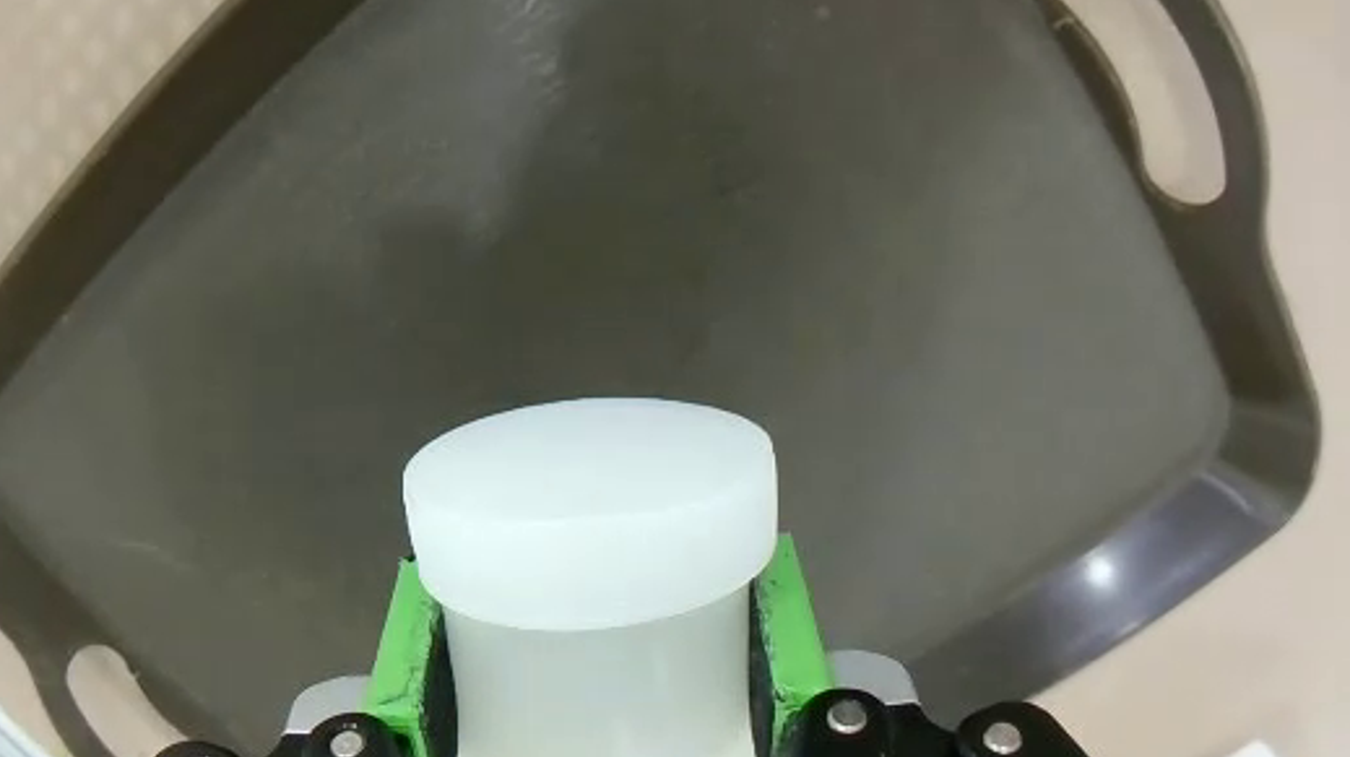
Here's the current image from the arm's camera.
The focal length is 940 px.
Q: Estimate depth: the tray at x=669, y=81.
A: The tray at x=669, y=81 sits about 22.1 centimeters away.
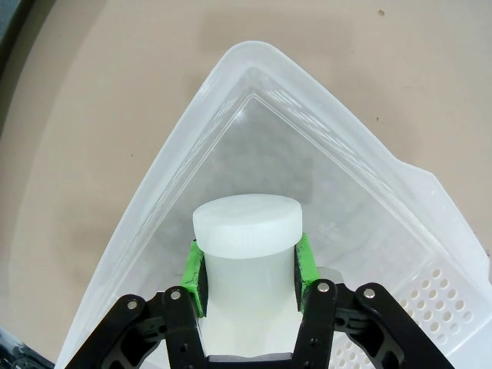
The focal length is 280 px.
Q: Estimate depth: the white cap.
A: The white cap sits about 11.1 centimeters away.
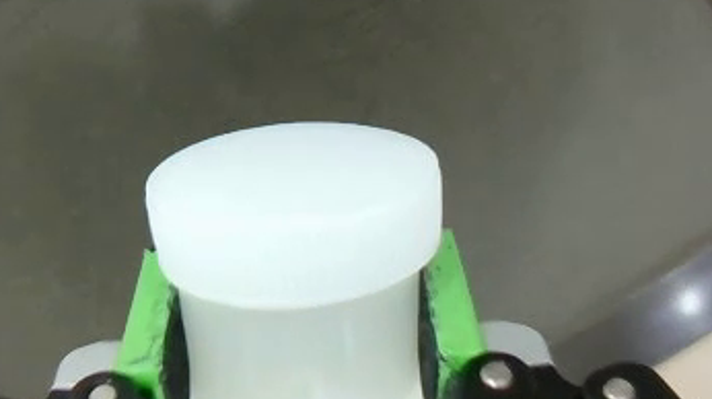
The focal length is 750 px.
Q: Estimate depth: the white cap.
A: The white cap sits about 11.1 centimeters away.
